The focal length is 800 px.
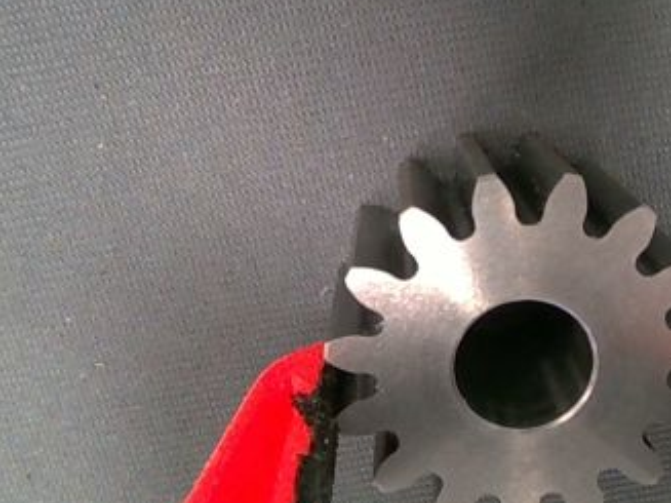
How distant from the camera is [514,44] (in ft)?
0.314

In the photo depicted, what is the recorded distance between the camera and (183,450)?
116 mm

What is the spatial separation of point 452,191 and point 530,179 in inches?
0.44

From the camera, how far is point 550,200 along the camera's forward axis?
0.262ft

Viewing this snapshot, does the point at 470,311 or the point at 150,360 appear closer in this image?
the point at 470,311

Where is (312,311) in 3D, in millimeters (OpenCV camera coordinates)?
(-3, 8, 108)

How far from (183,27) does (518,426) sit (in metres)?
0.061

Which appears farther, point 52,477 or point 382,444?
point 52,477

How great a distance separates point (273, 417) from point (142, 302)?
0.032 meters

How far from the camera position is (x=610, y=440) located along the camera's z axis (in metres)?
0.087

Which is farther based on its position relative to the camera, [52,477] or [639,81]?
[52,477]

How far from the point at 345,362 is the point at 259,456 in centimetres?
1.4

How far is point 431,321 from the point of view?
8.4 cm

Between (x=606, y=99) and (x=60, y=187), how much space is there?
0.230 ft

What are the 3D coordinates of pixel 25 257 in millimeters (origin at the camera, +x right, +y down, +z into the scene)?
(-39, 1, 109)

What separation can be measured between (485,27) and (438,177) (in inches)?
0.77

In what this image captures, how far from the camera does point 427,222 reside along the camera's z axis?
8.2 centimetres

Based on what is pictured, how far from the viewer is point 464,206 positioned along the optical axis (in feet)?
0.289

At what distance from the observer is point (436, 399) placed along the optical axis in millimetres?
86

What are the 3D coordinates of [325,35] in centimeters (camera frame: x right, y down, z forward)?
(-0.1, -2.6, 9.7)

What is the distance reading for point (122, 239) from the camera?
0.351ft
